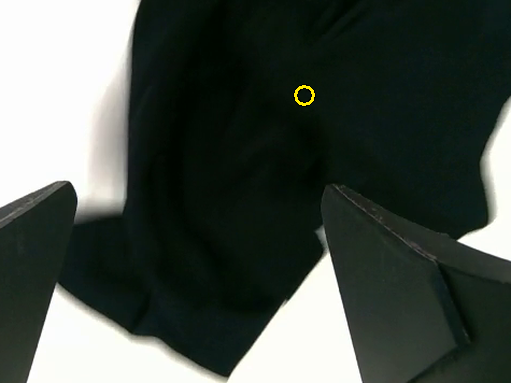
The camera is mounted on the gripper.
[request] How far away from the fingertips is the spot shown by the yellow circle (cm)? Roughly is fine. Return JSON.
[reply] {"estimate_cm": 13}
